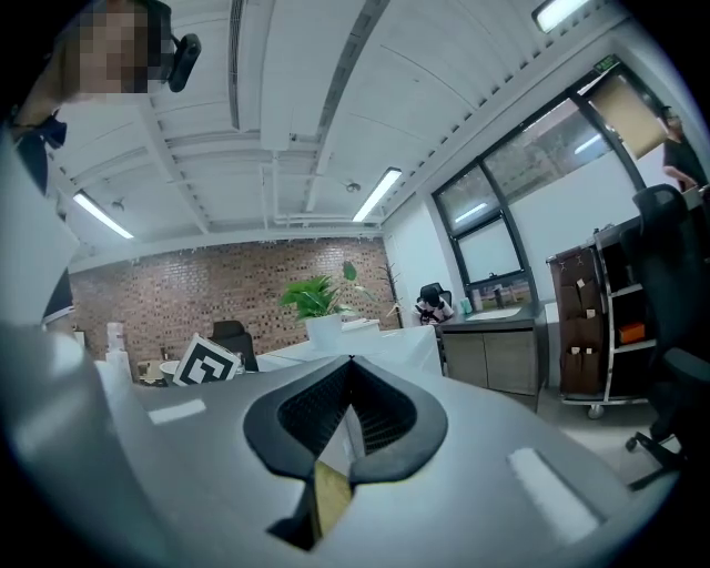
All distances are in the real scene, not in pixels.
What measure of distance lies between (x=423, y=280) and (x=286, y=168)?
2.668 m

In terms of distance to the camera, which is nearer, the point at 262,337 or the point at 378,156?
the point at 378,156

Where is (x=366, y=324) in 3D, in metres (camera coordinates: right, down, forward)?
(0.185, 0.726, 2.558)

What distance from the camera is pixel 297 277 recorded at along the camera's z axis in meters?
2.808

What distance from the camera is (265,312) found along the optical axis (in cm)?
246.9

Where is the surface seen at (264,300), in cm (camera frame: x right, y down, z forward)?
(-145.2, 35.7, 250.7)

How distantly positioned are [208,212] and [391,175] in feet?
9.420

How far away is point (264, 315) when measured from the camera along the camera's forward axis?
244.8 cm

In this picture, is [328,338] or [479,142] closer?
[328,338]

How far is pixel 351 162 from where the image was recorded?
204.1 cm

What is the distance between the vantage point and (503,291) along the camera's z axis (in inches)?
70.18

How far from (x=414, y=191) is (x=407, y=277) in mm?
1540

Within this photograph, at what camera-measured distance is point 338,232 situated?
3.227 meters

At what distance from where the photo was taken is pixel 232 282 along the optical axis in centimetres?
237.3

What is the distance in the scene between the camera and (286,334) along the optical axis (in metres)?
2.505

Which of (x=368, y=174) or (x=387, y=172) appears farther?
(x=368, y=174)

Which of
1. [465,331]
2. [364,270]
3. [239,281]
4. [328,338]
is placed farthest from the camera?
[364,270]

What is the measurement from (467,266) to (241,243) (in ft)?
12.268

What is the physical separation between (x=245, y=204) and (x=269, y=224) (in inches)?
22.69

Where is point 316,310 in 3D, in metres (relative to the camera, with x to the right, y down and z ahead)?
(-0.096, 0.081, 0.415)

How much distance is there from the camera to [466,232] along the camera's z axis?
2203 mm

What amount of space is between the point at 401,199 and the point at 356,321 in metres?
2.350

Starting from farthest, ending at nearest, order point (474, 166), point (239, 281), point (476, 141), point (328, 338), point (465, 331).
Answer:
point (239, 281) > point (474, 166) > point (476, 141) > point (465, 331) > point (328, 338)
